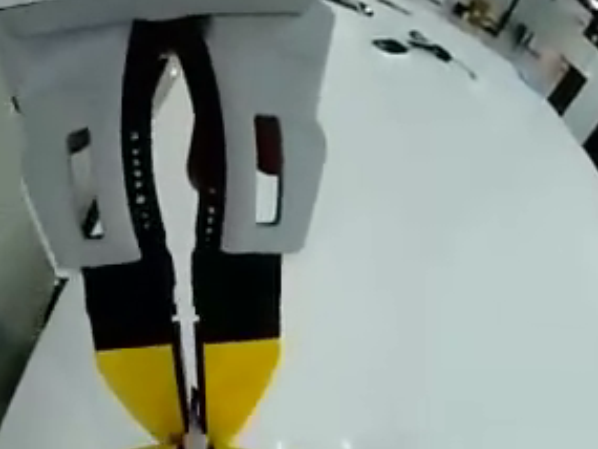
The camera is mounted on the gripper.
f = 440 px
Prompt: depth check: the table at pixel 462,324 beyond the point at 93,447? Return JSON.
Response: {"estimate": true}

Prompt: What depth does the camera see the point at 299,382 at, in centimetres? Return JSON.
Response: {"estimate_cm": 26.2}

Prompt: What's the z-distance of the point at 458,45 from the camera, in centimetres? Return JSON.
Response: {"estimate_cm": 126.9}

Prompt: in the picture how much farther away the point at 414,40 is than the point at 9,387
Give it in centimetres. Return JSON.
Response: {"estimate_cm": 75.4}

Prompt: Compute the depth of the point at 139,131 in camera coordinates. Give it in centimetres. Return JSON.
Response: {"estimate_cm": 10.5}

Prompt: From this vantage point, how far off is the point at 466,374, in centimetres? Return JSON.
Response: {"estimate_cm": 33.6}

